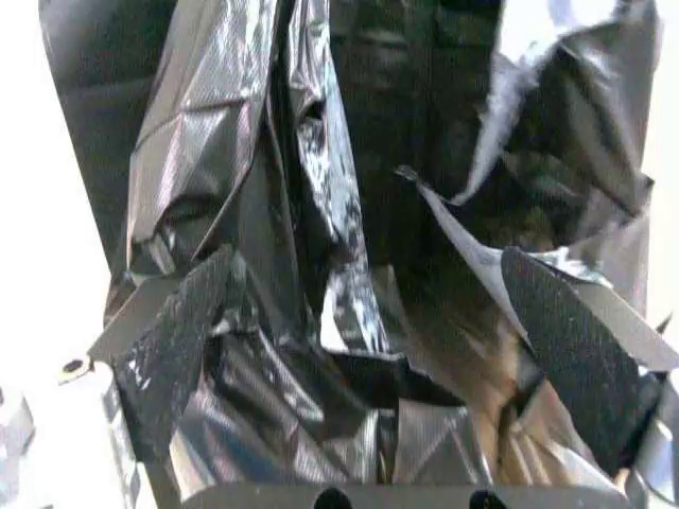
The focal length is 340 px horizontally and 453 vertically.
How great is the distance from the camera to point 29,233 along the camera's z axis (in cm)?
16.3

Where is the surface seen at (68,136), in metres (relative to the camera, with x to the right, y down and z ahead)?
(-0.123, -0.041, 0.156)

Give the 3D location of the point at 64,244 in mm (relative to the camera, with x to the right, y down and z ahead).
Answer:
(-138, -5, 172)

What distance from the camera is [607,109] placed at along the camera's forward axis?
0.401ft

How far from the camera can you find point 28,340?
0.594 ft

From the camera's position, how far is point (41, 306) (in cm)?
17.8

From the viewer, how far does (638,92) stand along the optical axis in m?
0.123

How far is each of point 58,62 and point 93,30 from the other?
18 mm

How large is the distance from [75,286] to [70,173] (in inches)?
1.89

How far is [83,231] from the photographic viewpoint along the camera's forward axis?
0.571ft

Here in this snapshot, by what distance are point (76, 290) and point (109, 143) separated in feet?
0.222

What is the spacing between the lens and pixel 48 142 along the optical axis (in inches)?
6.04

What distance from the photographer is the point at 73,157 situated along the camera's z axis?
0.160 m

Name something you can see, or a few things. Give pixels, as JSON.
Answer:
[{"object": "bag", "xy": [319, 213]}]
